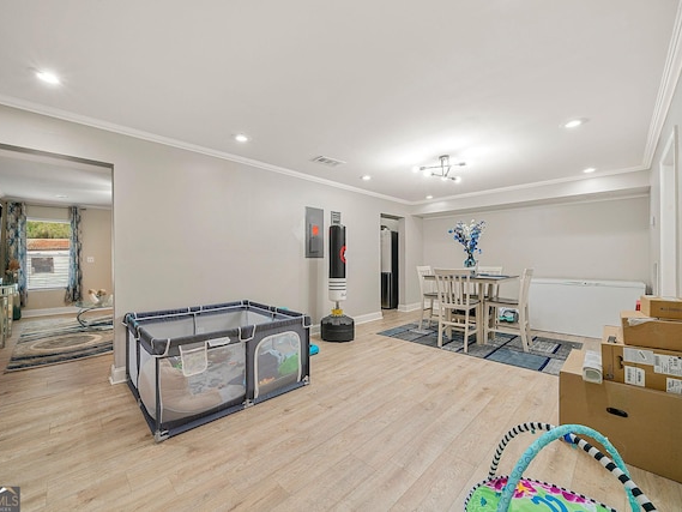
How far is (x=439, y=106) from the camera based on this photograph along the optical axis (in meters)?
2.53

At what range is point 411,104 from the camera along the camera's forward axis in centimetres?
251

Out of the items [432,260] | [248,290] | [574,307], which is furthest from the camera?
[432,260]

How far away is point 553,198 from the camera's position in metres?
5.03

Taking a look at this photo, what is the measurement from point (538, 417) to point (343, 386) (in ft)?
5.05

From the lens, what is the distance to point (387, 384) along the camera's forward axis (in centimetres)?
285

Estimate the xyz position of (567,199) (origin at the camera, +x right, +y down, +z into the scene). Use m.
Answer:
(3.77, -0.94, 5.15)

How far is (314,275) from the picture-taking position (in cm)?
464

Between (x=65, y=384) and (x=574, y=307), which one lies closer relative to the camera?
(x=65, y=384)

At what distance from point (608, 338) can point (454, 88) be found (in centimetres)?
211

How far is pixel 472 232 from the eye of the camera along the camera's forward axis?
4482 millimetres

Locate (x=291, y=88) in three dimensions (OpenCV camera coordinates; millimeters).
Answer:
(-383, -1281, 2241)

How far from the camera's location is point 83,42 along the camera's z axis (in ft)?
5.58

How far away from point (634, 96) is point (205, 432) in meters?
4.11

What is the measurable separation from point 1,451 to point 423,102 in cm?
380

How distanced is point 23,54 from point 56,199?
5718 mm

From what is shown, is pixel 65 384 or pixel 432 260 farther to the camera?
pixel 432 260

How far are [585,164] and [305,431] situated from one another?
4795 mm

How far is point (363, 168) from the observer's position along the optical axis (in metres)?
4.23

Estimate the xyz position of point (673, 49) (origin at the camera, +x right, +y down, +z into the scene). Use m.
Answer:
(2.00, -1.25, 1.90)

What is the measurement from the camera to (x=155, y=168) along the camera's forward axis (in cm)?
302

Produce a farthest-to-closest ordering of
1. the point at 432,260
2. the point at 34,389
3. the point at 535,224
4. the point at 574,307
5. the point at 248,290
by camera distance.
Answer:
the point at 432,260
the point at 535,224
the point at 574,307
the point at 248,290
the point at 34,389

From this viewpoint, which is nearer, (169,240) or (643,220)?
(169,240)
